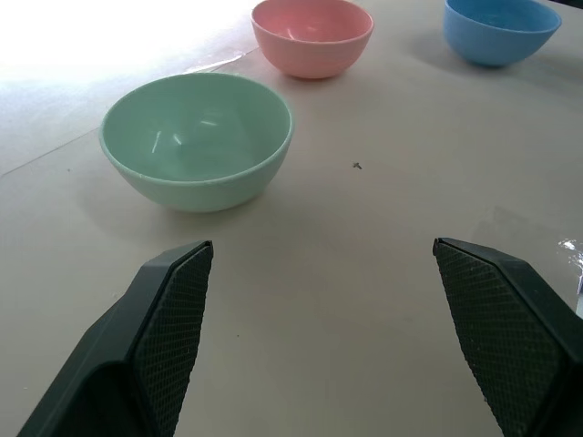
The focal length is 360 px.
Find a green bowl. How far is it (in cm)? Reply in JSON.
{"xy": [197, 139], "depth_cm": 29.6}
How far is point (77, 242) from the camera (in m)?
0.235
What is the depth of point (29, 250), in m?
0.229
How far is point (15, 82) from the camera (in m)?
0.365
